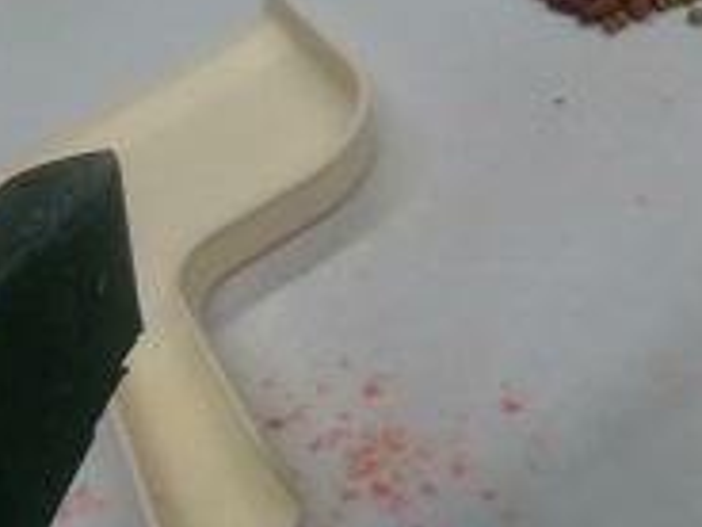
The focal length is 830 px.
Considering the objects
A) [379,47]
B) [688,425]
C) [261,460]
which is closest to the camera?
[688,425]

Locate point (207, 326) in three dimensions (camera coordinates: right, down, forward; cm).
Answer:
(-3.7, 1.6, 21.9)

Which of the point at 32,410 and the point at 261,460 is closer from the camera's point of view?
the point at 32,410

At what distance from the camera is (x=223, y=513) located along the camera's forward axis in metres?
0.185

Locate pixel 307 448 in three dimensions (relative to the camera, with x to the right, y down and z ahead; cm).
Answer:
(-1.0, 4.2, 18.9)

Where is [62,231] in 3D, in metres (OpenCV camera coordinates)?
(-0.029, -0.003, 0.085)

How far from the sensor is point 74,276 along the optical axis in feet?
0.286

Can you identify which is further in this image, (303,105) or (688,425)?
(303,105)

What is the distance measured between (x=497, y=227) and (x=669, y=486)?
7.9 cm

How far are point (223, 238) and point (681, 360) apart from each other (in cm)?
11.6

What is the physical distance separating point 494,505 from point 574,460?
1.9 cm

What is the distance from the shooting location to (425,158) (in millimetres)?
235

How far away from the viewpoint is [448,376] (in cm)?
19.1

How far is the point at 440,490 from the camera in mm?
175

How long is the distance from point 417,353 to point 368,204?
5.2cm

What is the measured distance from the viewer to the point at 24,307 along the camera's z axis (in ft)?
0.259

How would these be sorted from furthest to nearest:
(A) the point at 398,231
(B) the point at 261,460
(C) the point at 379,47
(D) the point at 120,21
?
(D) the point at 120,21, (C) the point at 379,47, (A) the point at 398,231, (B) the point at 261,460

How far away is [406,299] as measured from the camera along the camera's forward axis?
0.207 metres

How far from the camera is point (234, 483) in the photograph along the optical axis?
189mm

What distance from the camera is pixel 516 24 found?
0.261 meters

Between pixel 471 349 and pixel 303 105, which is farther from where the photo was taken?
pixel 303 105

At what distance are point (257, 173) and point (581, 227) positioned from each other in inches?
3.86

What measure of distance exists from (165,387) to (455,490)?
0.259ft
